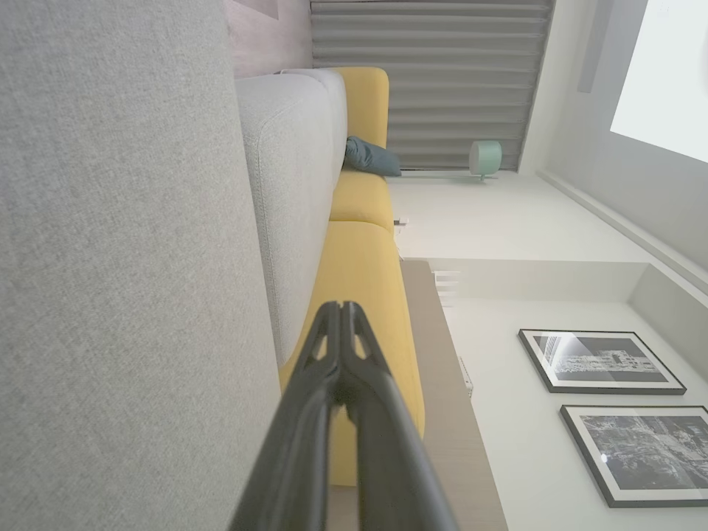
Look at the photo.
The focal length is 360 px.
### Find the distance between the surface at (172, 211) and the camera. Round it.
23 centimeters.

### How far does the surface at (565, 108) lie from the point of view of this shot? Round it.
352 centimeters.

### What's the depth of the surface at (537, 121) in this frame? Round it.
361 centimeters.

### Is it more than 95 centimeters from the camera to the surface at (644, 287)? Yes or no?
Yes.

